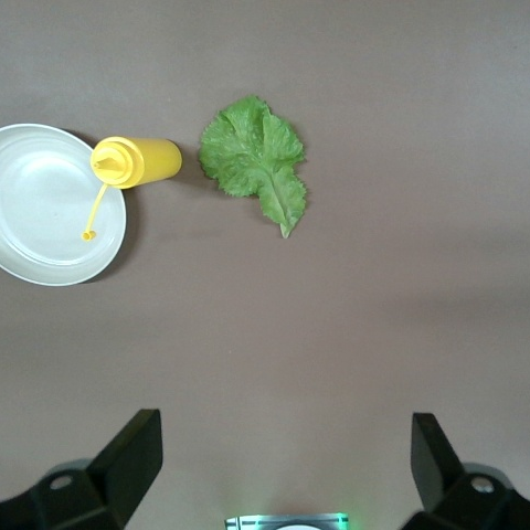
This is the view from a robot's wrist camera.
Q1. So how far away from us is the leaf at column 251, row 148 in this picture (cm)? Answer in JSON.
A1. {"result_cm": 51.4}

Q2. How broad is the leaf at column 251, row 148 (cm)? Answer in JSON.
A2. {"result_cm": 14.2}

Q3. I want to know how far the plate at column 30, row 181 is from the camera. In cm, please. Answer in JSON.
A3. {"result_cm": 52.6}

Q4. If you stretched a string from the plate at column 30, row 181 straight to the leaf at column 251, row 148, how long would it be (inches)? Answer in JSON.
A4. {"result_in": 11.0}

